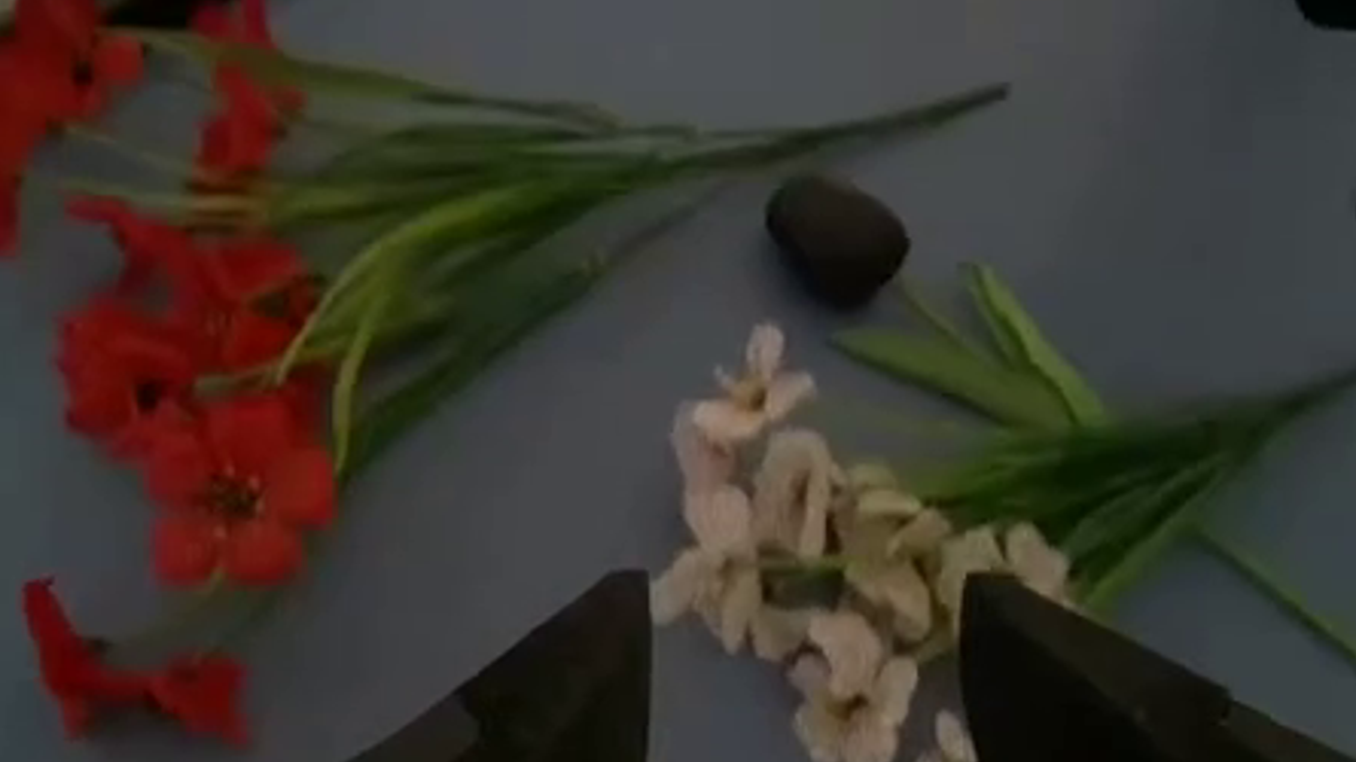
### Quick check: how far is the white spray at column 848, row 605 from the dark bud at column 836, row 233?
around 12.3 cm

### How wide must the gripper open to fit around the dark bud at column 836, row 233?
around 4.7 cm

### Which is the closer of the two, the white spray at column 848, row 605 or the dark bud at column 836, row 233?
the white spray

